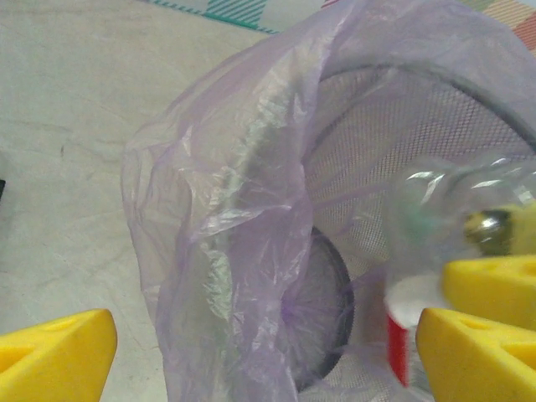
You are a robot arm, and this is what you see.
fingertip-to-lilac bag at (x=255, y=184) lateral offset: 0.003 metres to the left
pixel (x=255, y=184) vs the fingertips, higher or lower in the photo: Higher
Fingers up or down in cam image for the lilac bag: Up
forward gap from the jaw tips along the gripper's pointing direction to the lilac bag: 0.048 metres
